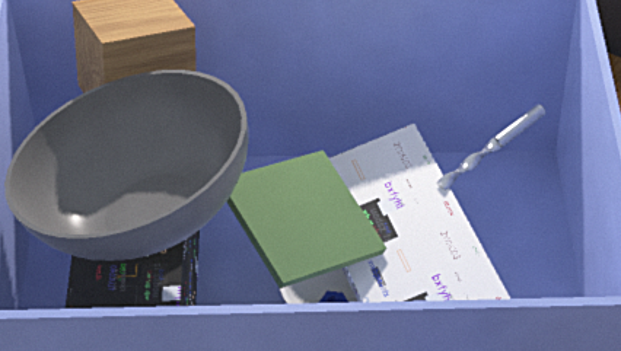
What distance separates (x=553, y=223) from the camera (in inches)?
43.07

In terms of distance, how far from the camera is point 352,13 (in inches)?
41.47

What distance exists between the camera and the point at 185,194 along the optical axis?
93.9cm

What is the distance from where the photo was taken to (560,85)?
1.102 m

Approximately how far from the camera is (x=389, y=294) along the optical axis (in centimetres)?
97.4

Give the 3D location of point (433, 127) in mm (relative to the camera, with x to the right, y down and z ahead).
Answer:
(92, -36, 1130)

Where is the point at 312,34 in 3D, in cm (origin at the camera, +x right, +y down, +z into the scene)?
(0.2, -9.9, 106.6)

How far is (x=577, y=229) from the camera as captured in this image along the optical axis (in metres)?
1.055

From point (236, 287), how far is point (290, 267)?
0.113m

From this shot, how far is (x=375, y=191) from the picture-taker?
1028 mm

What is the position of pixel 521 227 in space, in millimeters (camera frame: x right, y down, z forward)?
(152, 38, 1092)

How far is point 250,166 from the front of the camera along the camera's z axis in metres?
1.141

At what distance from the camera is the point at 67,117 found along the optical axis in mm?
964
